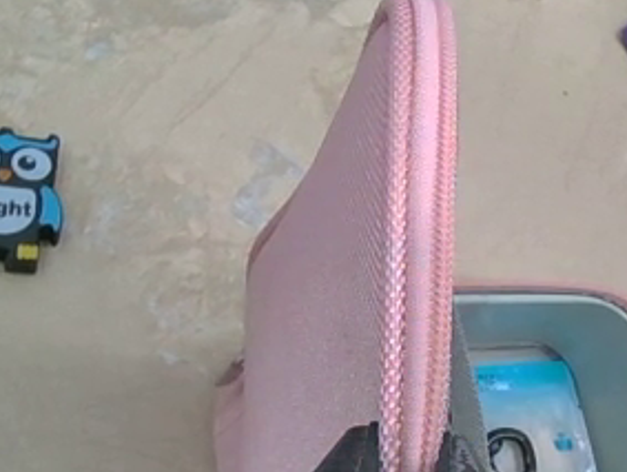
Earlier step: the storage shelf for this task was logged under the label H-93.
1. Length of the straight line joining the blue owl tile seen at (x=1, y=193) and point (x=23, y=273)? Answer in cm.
around 3.9 centimeters
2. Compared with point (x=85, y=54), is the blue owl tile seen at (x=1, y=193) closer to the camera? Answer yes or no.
yes
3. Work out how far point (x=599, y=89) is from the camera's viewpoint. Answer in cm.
around 62.8 centimeters
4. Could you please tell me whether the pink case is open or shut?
The pink case is open.
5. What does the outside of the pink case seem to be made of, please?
Woven fabric
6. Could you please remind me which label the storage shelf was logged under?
H-93
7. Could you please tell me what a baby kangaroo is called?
A baby kangaroo is called a joey.
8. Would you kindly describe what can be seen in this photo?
A pink zip-up case stands with its lid raised on a beige, marbled surface, and its grey inside holds something blue and white along with a black cord-like item. To the left is a small owl-shaped object in black, blue and white.
